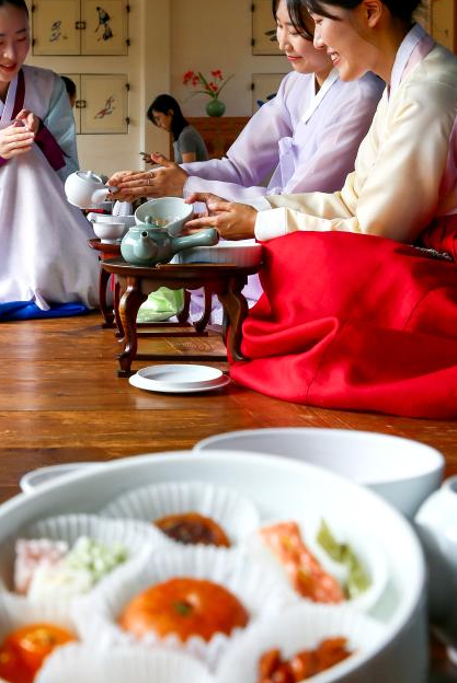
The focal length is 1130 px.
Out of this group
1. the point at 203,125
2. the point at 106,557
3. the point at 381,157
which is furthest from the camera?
the point at 203,125

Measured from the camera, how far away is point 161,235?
10.2 feet

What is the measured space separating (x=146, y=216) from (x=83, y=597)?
9.72 ft

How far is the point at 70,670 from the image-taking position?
536 mm

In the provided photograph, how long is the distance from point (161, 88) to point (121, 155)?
0.89m

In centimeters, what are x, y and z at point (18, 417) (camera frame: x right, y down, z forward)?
(-49, 18, 261)

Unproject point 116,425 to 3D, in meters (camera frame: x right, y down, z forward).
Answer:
(-0.25, 0.19, 2.54)

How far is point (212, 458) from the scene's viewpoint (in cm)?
70

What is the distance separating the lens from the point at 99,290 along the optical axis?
14.4ft

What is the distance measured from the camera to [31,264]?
15.2 ft

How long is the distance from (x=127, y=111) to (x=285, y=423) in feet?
32.7

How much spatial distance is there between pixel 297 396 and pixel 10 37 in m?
2.45

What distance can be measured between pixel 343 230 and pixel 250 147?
1463 millimetres

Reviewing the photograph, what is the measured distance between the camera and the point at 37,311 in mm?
4506

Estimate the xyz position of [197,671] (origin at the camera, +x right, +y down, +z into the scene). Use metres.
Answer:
(-0.01, 0.16, 0.54)

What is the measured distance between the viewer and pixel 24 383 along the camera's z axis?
120 inches

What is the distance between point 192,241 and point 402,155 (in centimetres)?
66

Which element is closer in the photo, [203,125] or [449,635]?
[449,635]

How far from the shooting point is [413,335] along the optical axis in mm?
2674

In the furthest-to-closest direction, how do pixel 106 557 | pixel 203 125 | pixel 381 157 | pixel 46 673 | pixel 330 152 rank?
pixel 203 125 → pixel 330 152 → pixel 381 157 → pixel 106 557 → pixel 46 673

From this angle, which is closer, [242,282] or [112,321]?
[242,282]

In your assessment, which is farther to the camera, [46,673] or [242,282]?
[242,282]

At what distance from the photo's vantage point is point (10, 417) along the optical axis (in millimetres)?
2611
